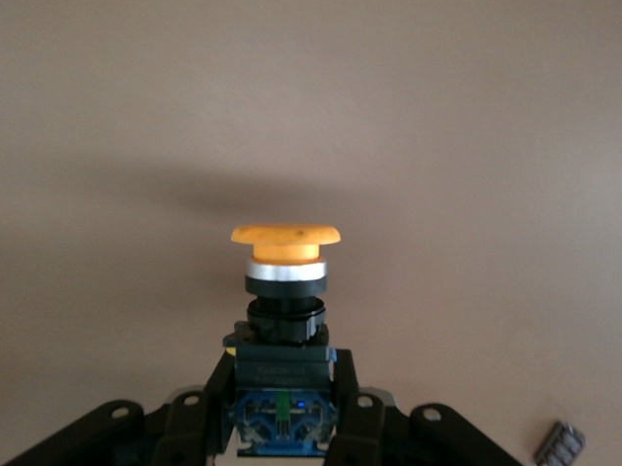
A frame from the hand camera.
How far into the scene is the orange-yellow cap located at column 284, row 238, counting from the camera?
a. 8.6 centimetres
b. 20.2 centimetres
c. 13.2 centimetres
c. 13.2 centimetres
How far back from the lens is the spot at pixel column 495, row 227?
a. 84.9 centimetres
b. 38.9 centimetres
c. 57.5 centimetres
b. 38.9 centimetres
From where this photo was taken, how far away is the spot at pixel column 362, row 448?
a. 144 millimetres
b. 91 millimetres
b. 91 millimetres
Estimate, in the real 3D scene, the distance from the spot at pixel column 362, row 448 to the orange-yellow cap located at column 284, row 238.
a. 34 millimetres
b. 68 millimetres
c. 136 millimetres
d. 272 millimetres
b. 68 millimetres
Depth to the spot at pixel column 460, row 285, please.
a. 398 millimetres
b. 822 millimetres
a. 398 millimetres
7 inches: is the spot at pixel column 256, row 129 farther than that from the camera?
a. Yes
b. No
a. Yes
